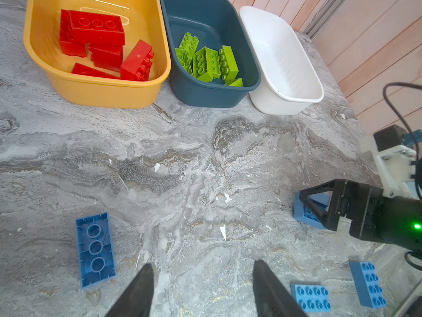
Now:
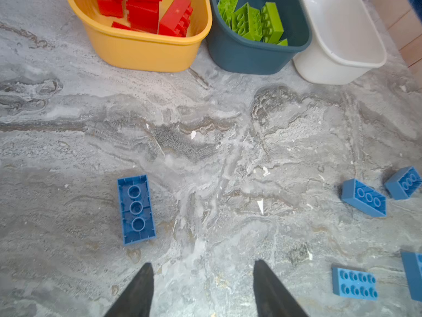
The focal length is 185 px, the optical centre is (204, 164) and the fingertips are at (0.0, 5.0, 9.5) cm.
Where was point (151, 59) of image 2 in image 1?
[114, 98]
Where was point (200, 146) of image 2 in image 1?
[164, 178]
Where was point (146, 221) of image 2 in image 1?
[106, 260]
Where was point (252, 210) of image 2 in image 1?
[215, 237]
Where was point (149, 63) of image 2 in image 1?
[112, 101]
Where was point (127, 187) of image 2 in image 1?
[87, 227]
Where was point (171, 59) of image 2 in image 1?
[134, 98]
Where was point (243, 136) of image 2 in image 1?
[205, 166]
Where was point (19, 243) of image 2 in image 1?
out of view
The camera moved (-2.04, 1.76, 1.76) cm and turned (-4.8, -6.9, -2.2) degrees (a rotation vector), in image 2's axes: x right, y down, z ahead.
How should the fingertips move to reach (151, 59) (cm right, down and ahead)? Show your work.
In image 1: (114, 98)
Lens distortion: small, but non-square pixels can throw off triangulation
Estimated depth ≈ 23.7 cm
Right of the camera ≈ -6.8 cm
Down from the camera ≈ -12.6 cm
Offset = (right, down, depth) − fingertips = (-6.8, -12.6, 23.7) − (0.0, 5.0, 9.5) = (-6.8, -17.6, 14.2) cm
Between the fingers? no
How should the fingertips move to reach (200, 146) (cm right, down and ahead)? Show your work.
In image 1: (164, 178)
Lens distortion: small, but non-square pixels can throw off triangulation
Estimated depth ≈ 25.5 cm
Right of the camera ≈ -0.5 cm
Down from the camera ≈ -2.3 cm
Offset = (right, down, depth) − fingertips = (-0.5, -2.3, 25.5) − (0.0, 5.0, 9.5) = (-0.5, -7.3, 16.0) cm
Between the fingers? no
